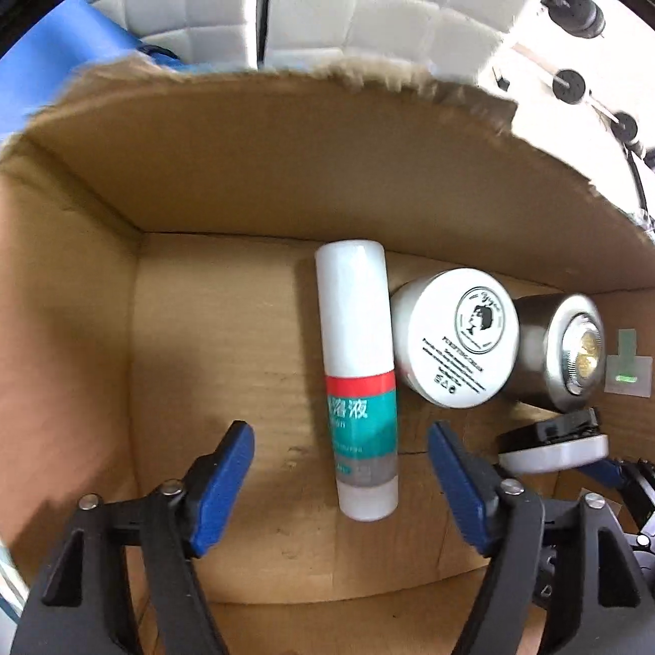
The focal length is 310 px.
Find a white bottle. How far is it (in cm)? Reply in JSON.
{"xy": [357, 373], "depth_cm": 13.1}
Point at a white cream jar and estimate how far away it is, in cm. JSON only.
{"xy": [458, 338], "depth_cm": 13.2}
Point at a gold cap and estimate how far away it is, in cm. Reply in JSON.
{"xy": [564, 348], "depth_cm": 12.6}
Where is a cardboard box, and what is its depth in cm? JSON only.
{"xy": [216, 333], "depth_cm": 15.0}
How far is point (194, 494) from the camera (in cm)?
7.3
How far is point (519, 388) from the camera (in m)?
0.15
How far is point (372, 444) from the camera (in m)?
0.14
